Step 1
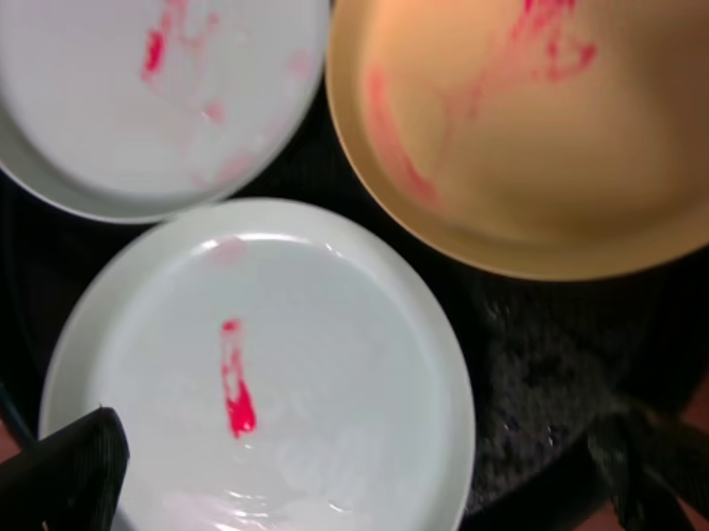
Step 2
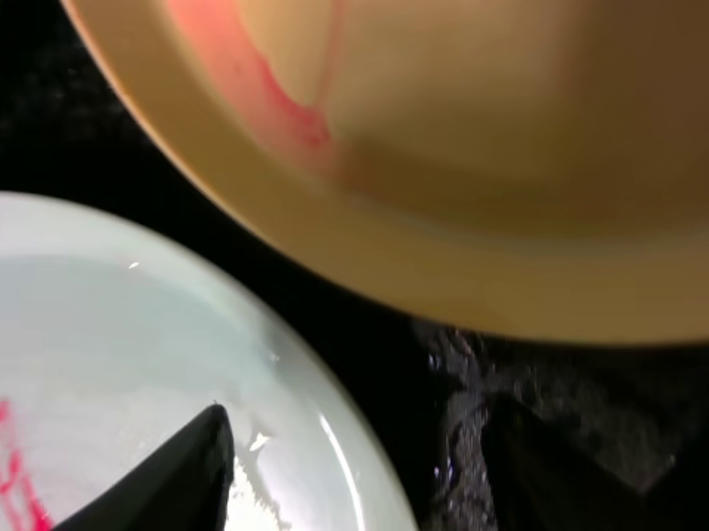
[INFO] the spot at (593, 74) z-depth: 9.0cm
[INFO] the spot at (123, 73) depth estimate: 8.9cm
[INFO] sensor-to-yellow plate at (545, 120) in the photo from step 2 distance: 9.4cm
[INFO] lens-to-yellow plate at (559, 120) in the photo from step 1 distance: 20.0cm
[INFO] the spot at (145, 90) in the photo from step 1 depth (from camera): 22.9cm
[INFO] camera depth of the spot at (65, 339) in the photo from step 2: 11.6cm
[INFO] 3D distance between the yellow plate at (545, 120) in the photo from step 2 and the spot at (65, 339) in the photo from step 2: 12.0cm
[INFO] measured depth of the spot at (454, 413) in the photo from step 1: 19.4cm
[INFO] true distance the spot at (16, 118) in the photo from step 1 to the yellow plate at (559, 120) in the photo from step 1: 25.5cm
